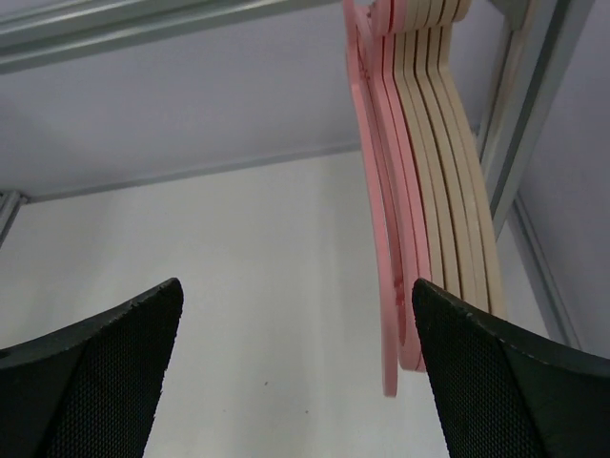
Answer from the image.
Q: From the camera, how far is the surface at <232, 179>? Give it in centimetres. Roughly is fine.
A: 83 cm
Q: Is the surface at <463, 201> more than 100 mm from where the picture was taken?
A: yes
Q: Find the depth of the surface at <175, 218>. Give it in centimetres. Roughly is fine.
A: 81 cm
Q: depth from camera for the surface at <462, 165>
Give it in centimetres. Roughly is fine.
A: 24 cm
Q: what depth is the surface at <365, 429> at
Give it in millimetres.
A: 519 mm
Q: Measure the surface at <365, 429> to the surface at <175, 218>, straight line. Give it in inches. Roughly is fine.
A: 22 in
